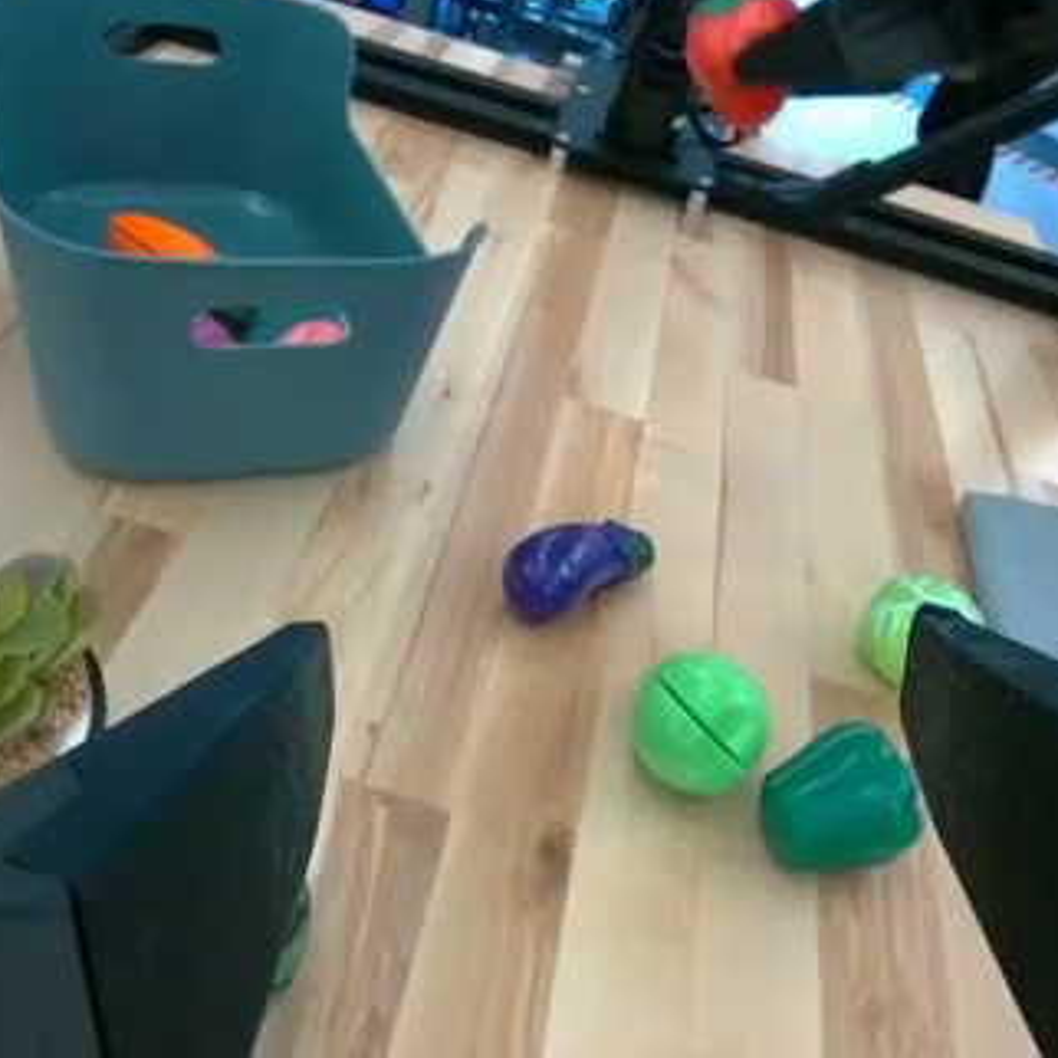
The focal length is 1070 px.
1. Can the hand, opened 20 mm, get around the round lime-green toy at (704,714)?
no
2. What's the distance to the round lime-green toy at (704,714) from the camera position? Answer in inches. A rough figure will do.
15 in
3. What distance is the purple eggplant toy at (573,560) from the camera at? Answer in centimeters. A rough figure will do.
43 cm
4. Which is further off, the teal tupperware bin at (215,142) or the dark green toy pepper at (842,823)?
the teal tupperware bin
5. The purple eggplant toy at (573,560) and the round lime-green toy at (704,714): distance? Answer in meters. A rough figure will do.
0.09 m
